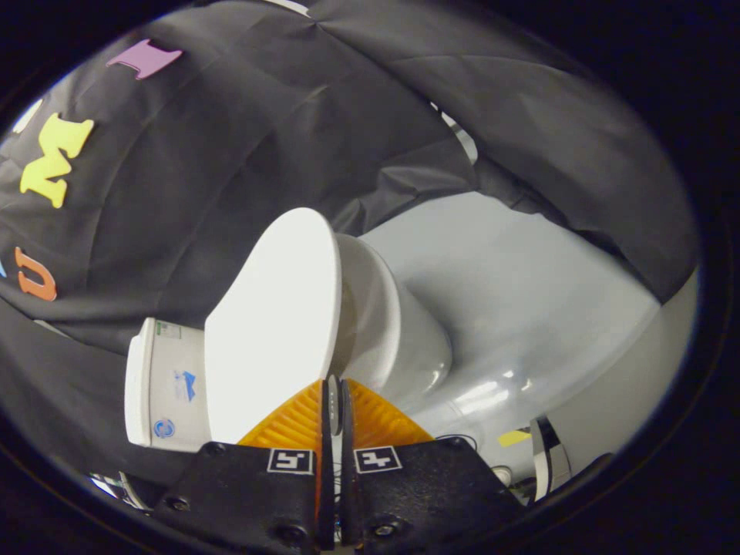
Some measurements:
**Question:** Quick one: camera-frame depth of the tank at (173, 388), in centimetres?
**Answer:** 34.2 centimetres

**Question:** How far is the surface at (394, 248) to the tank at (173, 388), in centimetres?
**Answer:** 79.2 centimetres

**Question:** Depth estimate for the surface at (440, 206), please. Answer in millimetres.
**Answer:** 797 millimetres

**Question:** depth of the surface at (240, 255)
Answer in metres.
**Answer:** 0.980 metres

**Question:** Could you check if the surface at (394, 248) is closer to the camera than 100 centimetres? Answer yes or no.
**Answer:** yes

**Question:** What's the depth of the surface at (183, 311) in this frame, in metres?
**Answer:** 0.992 metres

